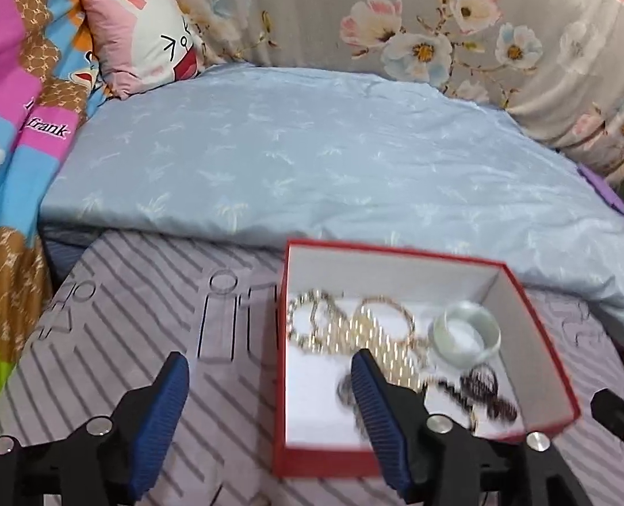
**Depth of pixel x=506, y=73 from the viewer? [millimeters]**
918 mm

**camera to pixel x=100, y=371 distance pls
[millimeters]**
232 mm

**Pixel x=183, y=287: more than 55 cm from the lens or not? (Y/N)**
N

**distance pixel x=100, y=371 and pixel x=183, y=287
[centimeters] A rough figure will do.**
12 cm

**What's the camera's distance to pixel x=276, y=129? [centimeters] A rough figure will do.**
60 cm

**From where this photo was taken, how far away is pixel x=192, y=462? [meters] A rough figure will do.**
0.20 m

